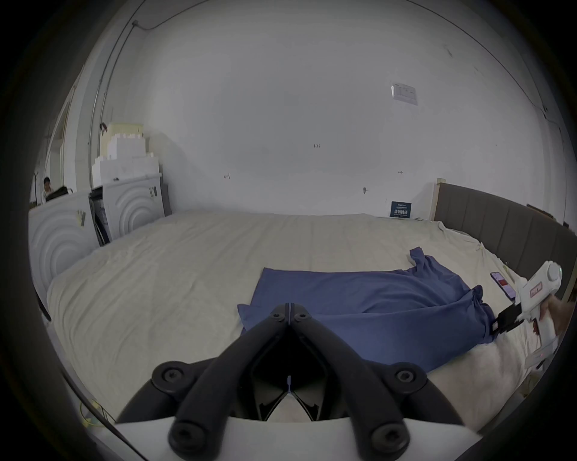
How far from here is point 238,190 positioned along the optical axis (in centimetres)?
118.6

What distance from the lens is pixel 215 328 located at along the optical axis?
0.280 meters

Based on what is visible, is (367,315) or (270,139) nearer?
(367,315)

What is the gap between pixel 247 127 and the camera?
1021 mm

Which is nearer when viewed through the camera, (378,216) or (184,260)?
(184,260)

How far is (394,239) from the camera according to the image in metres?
0.688

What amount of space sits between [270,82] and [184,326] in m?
1.373

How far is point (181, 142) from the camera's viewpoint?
3.589ft

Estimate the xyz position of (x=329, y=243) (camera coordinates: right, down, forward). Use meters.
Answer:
(0.160, 0.050, 0.658)

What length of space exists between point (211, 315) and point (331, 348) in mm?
333

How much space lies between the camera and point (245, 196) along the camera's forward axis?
3.915 ft

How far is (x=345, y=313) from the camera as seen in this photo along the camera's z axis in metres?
0.323

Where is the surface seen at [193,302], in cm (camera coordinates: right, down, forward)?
(-22.5, 16.8, 33.8)

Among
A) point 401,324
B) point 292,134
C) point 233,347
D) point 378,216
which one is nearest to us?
point 233,347

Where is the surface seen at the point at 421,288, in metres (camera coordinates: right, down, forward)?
(0.358, 0.156, 0.354)

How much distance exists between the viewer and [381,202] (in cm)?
109.0

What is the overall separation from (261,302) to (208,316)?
4.81 inches

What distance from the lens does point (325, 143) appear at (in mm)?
1011

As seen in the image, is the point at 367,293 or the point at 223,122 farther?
the point at 223,122

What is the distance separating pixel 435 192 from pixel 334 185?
2.657 feet

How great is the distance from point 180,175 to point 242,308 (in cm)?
134.4

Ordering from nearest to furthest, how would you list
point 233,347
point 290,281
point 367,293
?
point 233,347
point 367,293
point 290,281

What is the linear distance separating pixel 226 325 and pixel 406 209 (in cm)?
132.3
